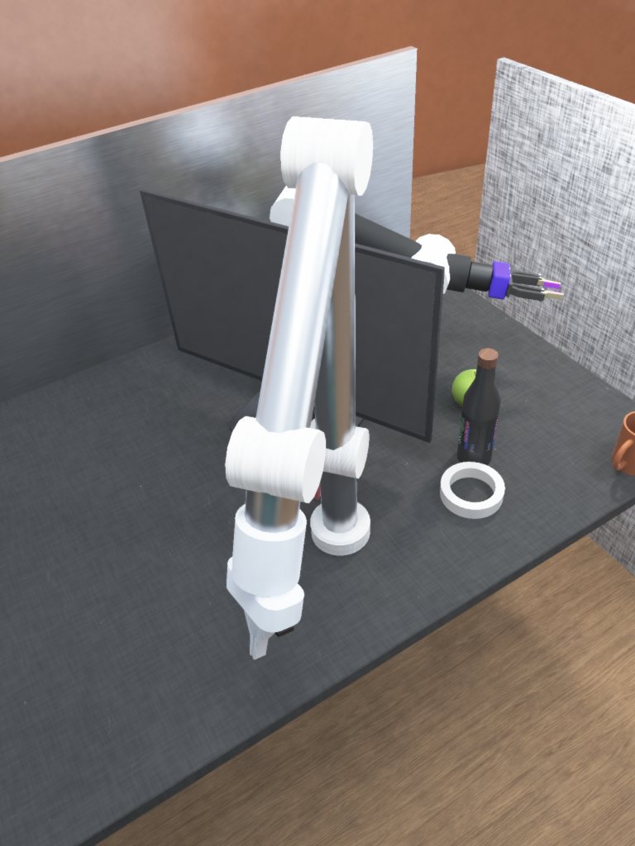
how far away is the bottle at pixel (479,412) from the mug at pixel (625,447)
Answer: Best guess: 24.5 cm.
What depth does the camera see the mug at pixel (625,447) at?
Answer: It's about 116.7 cm away.
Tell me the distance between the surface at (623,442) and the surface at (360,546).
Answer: Roughly 47.6 cm in a straight line.
